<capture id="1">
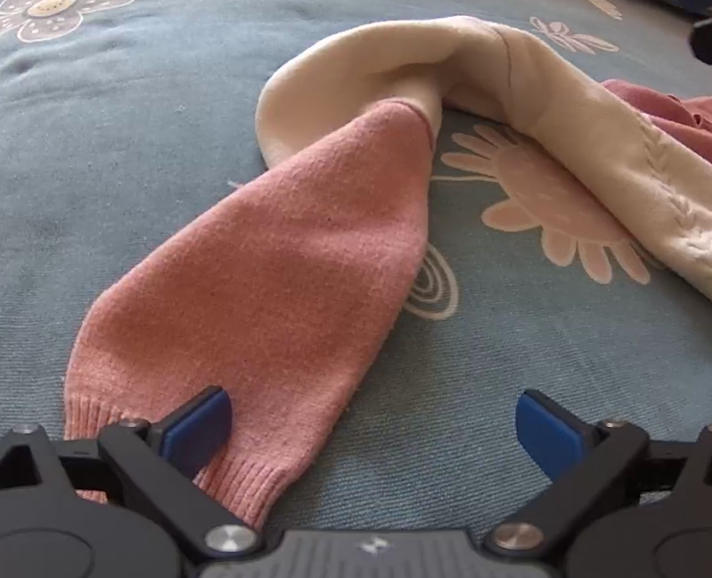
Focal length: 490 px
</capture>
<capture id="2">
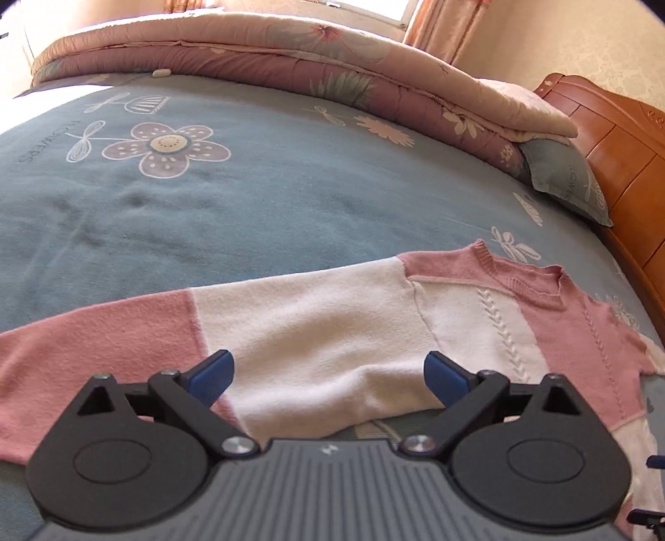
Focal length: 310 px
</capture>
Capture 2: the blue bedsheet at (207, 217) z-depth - 0.269 metres
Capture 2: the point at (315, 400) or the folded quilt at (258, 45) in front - the point at (315, 400)
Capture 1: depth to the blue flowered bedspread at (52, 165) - 0.209 metres
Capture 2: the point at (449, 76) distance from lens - 0.675 metres
